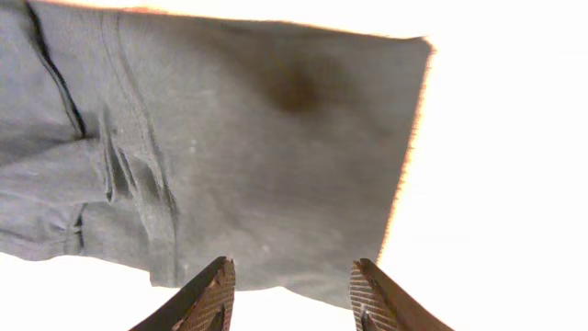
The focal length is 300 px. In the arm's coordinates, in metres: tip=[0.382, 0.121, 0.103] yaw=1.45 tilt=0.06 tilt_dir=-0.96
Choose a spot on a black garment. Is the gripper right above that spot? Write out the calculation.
Black garment: pixel (205, 133)
Spot straight below the gripper: (300, 141)
Offset right in the image ≈ -0.062 m
Offset up in the image ≈ 0.004 m
Image right, in the arm's axes = (cos(yaw), sin(yaw)) = (cos(1.45), sin(1.45)) = (0.121, 0.993)
Image up, in the arm's axes = (-sin(yaw), cos(yaw)) = (-0.993, 0.121)
Move = offset right × image right + offset up × image up = -0.062 × (0.121, 0.993) + 0.004 × (-0.993, 0.121) = (-0.011, -0.061) m
New position = tip + move = (0.382, 0.121) + (-0.011, -0.061) = (0.371, 0.060) m
Distance to move = √((-0.011)² + (-0.061)²) = 0.062 m
Lined up (within 0.02 m)? 0.062 ≥ 0.02, so no
